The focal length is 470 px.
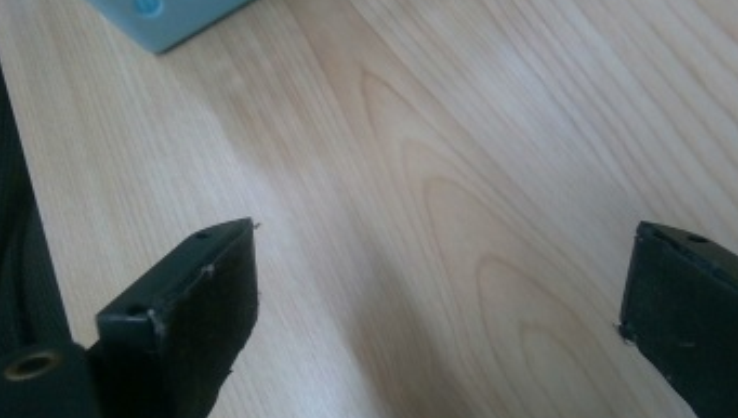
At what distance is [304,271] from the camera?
14.4 centimetres

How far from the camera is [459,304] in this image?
13.1 cm

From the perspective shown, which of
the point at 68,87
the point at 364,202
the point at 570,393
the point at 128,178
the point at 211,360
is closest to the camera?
the point at 211,360

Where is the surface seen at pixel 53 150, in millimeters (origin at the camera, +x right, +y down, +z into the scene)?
(-119, -22, 183)

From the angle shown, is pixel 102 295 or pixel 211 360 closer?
pixel 211 360

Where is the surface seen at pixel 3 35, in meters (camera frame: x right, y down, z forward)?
(-0.155, -0.074, 0.210)

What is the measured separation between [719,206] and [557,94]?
0.056m

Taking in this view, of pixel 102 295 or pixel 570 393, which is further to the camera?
pixel 102 295

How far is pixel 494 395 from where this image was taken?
12.1 centimetres

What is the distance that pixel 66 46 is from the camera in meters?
0.199

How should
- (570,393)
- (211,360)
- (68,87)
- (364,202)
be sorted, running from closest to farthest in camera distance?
(211,360), (570,393), (364,202), (68,87)

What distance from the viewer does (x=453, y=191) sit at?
142 mm

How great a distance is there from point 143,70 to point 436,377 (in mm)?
156

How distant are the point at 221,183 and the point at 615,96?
0.423 feet

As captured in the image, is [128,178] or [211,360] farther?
[128,178]

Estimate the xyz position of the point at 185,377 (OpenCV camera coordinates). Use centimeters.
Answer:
(-2.7, 2.5, 7.0)

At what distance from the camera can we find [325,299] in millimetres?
140

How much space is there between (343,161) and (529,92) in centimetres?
6.3

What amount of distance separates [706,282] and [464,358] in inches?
2.71

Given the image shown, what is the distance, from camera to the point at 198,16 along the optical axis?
0.178 metres

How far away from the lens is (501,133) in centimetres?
14.5

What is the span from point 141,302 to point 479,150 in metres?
0.107

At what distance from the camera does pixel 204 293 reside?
7.6cm
